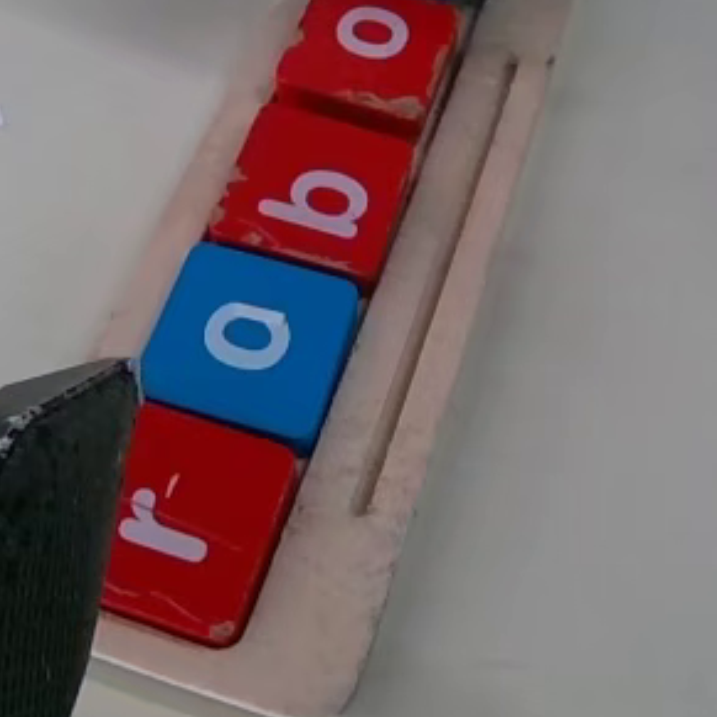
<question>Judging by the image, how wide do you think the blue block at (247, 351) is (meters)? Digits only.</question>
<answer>0.032</answer>
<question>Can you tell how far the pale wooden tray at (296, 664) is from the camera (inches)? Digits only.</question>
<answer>5.8</answer>
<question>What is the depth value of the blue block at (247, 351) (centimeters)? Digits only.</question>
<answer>16.5</answer>
